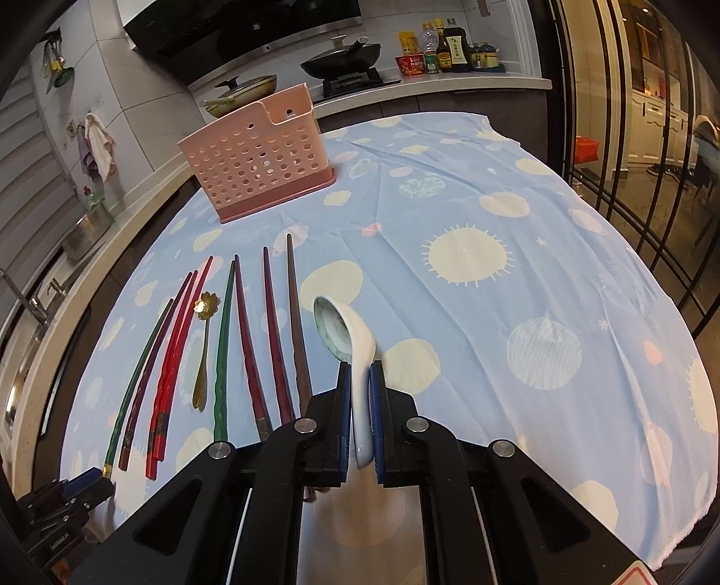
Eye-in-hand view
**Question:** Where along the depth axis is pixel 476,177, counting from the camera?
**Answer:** 0.273m

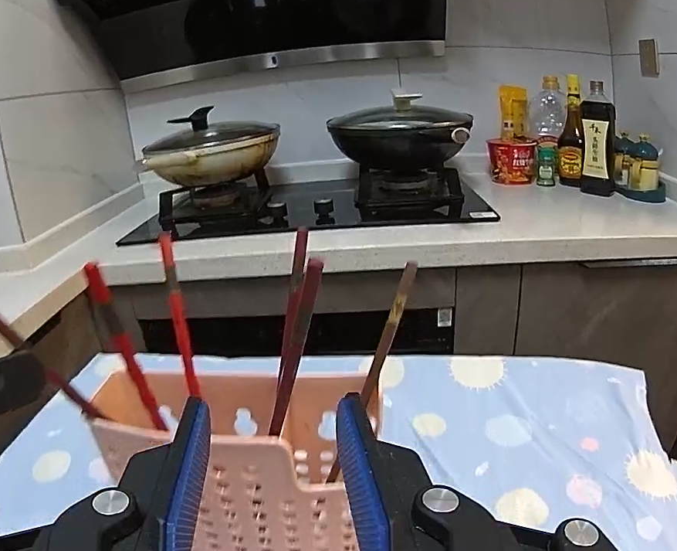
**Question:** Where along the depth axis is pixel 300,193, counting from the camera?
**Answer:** 1.154m

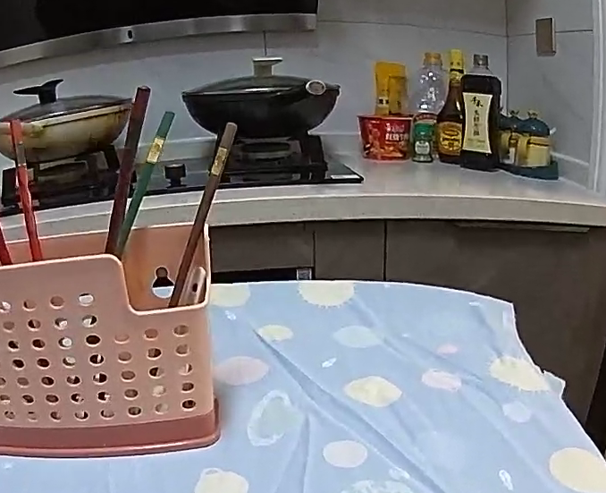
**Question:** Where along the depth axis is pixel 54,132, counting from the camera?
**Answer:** 0.986m

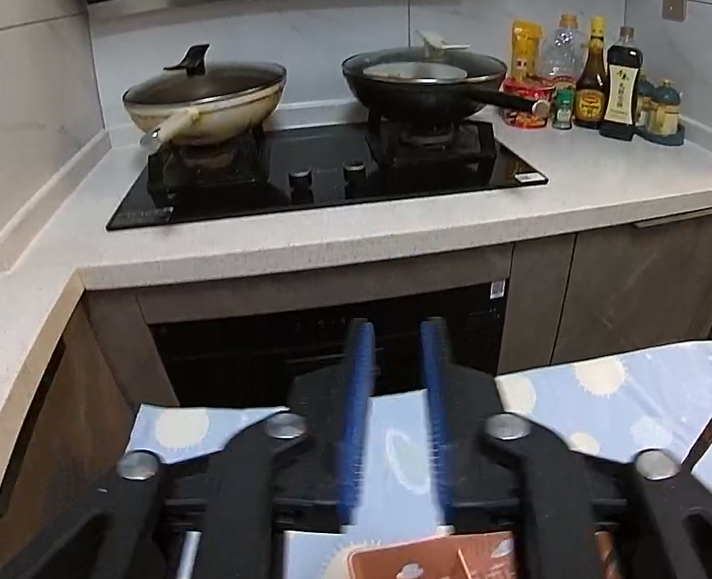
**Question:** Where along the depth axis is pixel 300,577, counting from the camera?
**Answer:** 0.345m

